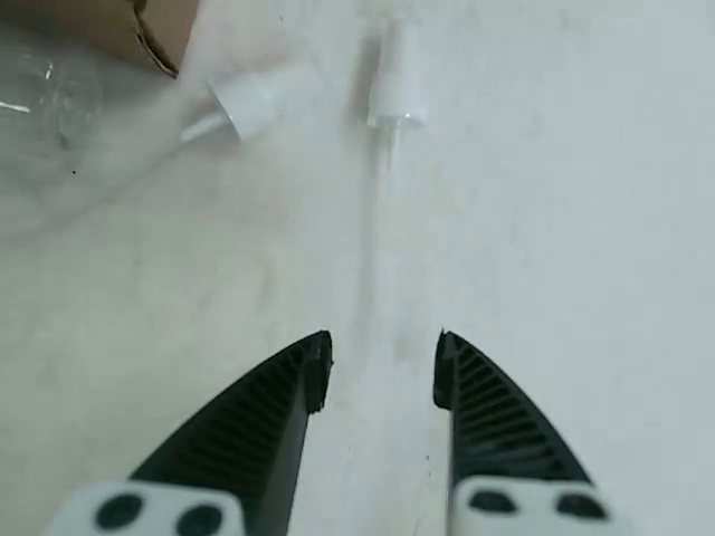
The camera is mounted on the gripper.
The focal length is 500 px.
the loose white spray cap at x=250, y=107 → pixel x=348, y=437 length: 13.8 cm.
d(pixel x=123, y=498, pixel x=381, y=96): 17.4 cm.
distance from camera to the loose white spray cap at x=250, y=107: 18.8 cm.
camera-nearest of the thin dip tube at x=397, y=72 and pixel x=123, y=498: Pixel x=123, y=498.
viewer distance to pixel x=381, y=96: 20.8 cm.
